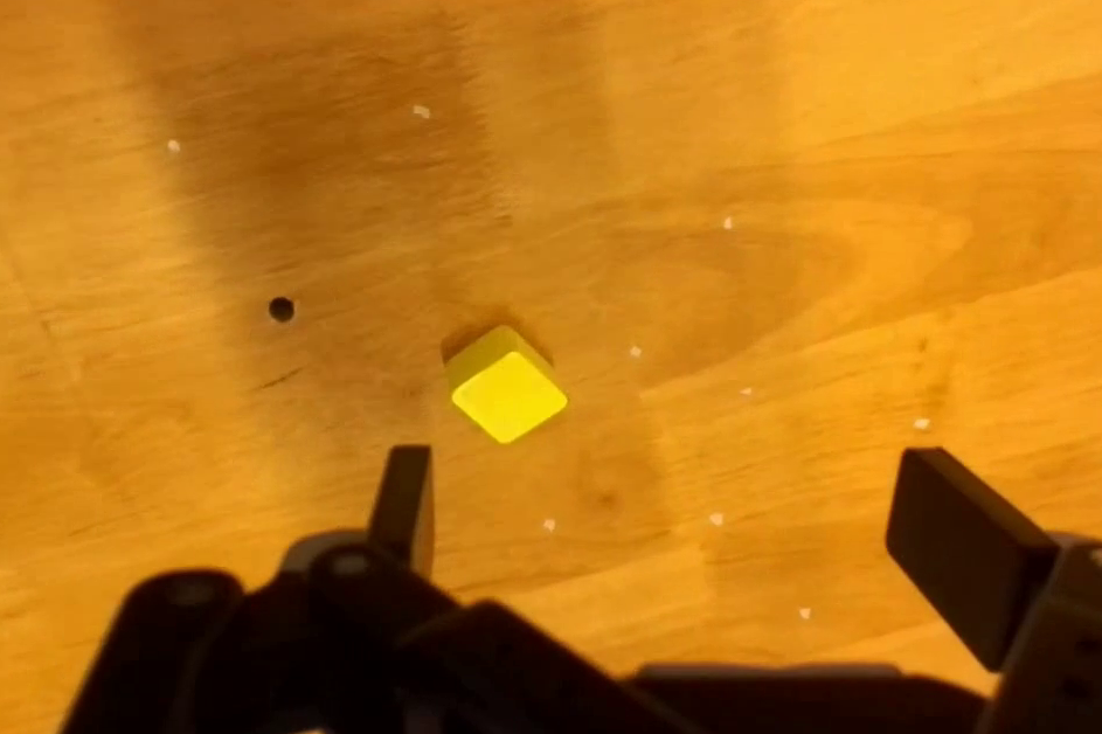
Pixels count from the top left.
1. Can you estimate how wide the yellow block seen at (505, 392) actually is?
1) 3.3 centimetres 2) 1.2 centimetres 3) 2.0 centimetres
1)
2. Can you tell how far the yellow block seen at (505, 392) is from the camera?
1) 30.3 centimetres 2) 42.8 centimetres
1)
